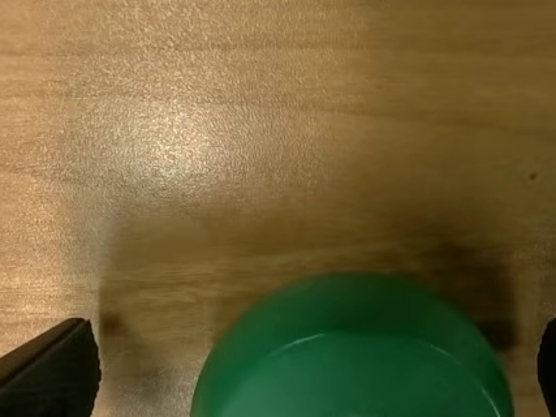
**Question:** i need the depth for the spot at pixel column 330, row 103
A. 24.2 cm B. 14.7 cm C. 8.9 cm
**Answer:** C.

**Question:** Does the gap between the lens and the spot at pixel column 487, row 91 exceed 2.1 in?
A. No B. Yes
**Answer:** B.

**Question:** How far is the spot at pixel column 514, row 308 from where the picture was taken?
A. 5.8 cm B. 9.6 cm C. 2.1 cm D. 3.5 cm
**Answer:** B.

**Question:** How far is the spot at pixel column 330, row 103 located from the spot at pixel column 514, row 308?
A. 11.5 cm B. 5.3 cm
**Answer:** B.

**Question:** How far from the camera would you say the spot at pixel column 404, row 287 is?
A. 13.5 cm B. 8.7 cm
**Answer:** B.

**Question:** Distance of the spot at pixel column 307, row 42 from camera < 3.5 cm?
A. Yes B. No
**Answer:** B.

